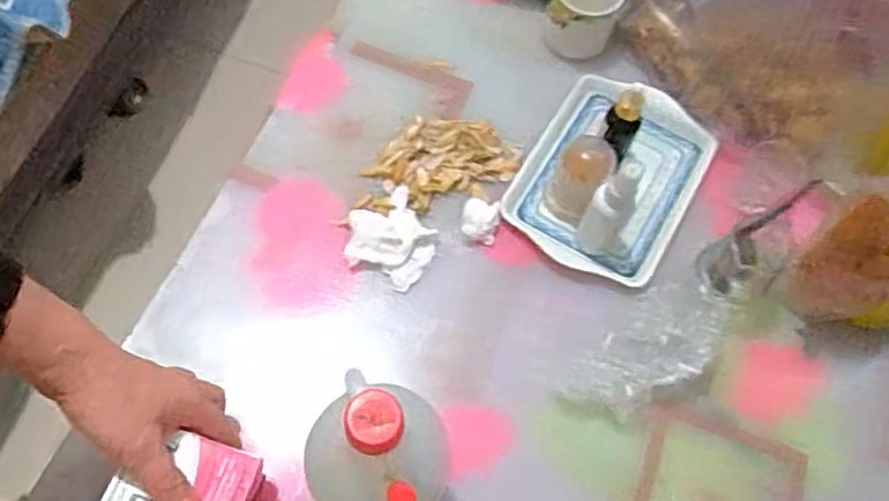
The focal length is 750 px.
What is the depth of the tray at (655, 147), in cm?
66.6
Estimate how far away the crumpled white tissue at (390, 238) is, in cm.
62.6
